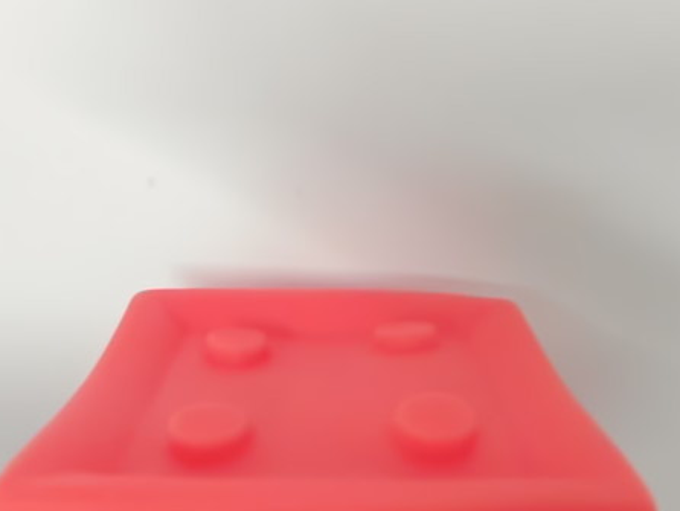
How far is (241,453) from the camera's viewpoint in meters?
0.074

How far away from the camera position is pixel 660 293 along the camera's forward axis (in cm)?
12.0

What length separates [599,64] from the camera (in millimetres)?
112

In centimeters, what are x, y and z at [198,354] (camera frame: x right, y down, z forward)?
(-1.7, 1.2, 9.4)

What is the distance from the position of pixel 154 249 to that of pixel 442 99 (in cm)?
4.9

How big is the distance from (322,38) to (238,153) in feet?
0.067

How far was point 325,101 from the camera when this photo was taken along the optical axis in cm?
11.3

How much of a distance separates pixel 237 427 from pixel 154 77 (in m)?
0.060

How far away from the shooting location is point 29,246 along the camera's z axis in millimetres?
119

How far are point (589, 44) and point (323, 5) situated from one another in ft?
0.124

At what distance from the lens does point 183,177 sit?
11.6 cm

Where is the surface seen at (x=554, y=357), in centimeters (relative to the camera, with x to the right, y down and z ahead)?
(3.4, 1.6, 12.3)

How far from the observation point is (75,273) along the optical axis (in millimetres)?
120

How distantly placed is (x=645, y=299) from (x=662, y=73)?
1.33 inches

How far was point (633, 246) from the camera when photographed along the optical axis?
0.118 metres

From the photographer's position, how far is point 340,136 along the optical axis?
0.375ft

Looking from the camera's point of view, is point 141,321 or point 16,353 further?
point 16,353

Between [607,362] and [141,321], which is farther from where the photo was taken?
[607,362]

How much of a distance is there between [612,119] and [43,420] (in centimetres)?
10.1

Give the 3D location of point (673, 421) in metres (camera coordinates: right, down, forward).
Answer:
(0.054, 0.027, 0.126)
